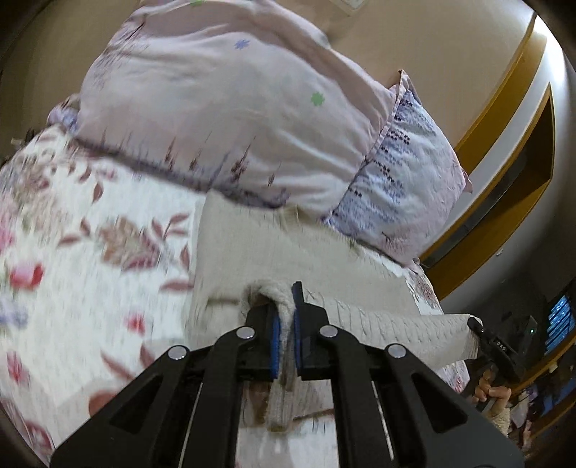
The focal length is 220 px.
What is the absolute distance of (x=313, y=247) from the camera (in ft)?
1.22

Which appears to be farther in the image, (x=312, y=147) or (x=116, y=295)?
(x=312, y=147)

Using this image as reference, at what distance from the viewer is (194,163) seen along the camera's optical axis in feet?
0.87

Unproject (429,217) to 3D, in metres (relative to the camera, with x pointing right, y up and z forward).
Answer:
(0.390, 0.049, 0.515)

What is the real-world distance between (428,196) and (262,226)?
0.44 metres

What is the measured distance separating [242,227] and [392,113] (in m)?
0.39

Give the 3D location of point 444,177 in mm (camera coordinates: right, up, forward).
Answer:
(426, 157, 472)

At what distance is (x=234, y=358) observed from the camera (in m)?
0.06

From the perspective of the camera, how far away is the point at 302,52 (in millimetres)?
229

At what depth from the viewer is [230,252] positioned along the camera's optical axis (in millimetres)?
249

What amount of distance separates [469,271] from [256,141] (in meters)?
1.81

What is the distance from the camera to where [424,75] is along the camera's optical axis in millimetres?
365

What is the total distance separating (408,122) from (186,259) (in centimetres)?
51.4

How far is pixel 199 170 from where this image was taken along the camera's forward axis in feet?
0.91

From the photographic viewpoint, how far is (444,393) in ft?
0.13

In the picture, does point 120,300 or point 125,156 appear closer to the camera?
point 120,300

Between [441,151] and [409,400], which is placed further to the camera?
[441,151]
